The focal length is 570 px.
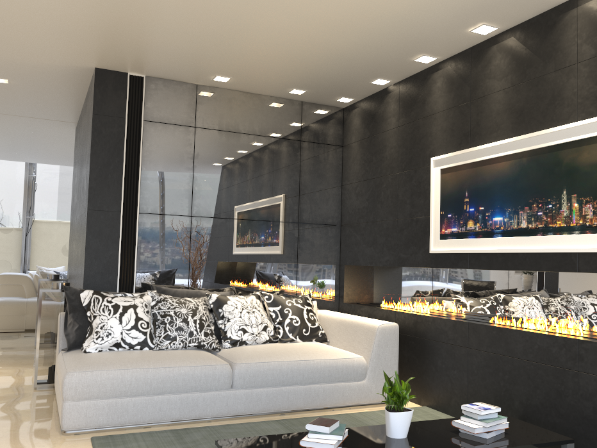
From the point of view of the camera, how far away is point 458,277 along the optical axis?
16.4ft

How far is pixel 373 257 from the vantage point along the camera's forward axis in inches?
220

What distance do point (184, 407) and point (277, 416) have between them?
2.40 ft

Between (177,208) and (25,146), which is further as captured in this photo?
(25,146)

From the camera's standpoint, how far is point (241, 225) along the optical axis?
573 centimetres

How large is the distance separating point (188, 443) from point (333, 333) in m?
2.06

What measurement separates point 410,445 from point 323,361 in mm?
1482

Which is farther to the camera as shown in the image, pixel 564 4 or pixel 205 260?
pixel 205 260

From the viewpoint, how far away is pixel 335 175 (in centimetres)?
621

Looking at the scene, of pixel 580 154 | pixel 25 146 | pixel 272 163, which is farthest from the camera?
pixel 25 146

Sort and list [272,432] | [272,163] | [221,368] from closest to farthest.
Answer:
[272,432], [221,368], [272,163]

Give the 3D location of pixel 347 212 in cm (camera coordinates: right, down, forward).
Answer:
(53, -12, 609)

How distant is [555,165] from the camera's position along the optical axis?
3.64 meters

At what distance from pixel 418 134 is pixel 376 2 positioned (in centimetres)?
153

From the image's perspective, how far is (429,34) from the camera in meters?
4.24

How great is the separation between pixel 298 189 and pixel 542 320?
2890mm

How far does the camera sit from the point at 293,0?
12.4 feet

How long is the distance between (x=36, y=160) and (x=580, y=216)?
31.5 ft

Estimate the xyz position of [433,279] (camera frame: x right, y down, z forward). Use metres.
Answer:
(1.26, 0.52, 5.30)

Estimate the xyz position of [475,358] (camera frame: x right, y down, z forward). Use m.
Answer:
(1.32, 1.00, 4.21)

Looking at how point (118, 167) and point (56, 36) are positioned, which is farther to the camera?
point (118, 167)

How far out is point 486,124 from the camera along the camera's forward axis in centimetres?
425

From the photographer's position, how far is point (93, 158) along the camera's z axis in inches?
204
